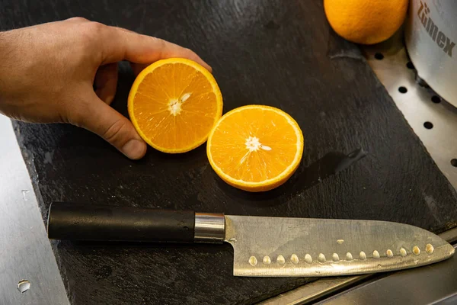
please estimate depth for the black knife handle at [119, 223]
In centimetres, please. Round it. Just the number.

56

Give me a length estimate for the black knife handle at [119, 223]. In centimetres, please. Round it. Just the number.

11

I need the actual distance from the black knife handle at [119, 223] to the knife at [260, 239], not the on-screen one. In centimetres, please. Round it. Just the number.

11

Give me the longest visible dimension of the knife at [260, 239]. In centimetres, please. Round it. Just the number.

31

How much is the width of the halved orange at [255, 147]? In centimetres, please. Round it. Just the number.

8

